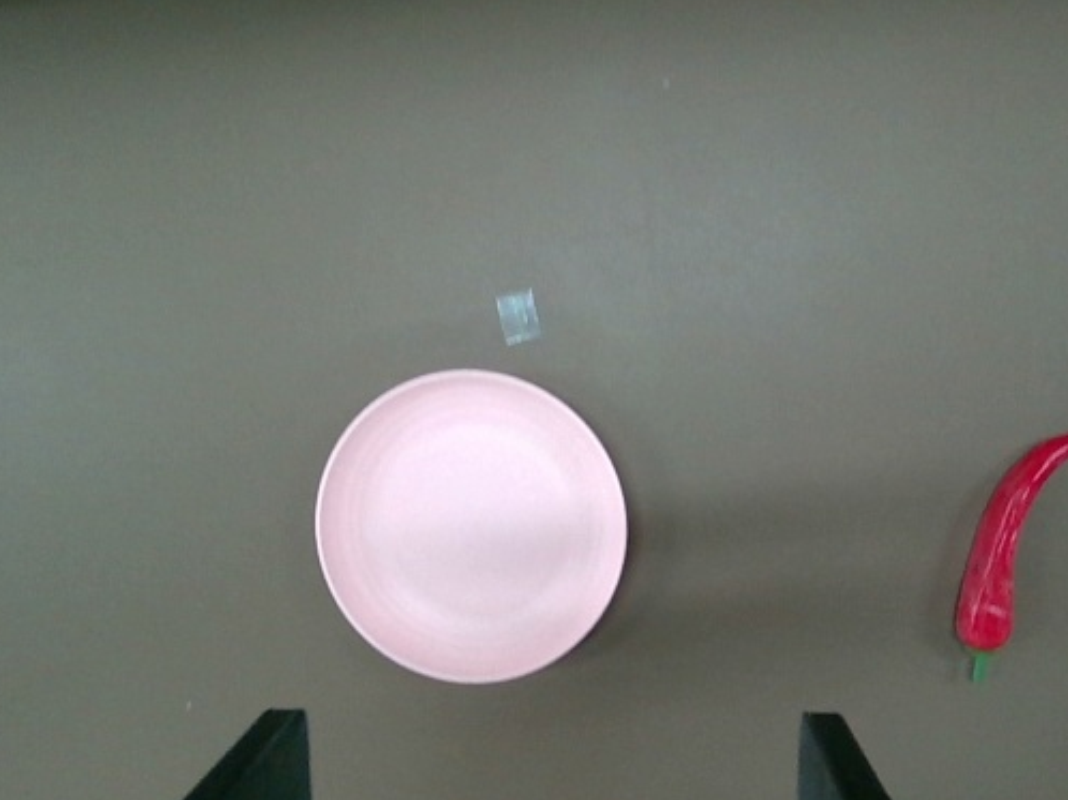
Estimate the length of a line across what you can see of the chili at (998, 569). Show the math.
Real size ≈ 14.0 cm
Edges: (965, 642), (1060, 436)
Size in the image = sqrt((1060 - 965)^2 + (642 - 436)^2) = 227 px
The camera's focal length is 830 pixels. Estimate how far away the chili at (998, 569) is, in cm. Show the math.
Distance from the camera = focal length * real size / size in the image = 830 * 14.0 / 227 = 51.2 cm
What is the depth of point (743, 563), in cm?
53.6
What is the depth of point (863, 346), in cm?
52.5
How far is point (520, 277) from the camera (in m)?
0.54
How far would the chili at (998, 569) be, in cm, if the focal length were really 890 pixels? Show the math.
Distance from the camera = focal length * real size / size in the image = 890 * 14.0 / 227 = 54.9 cm
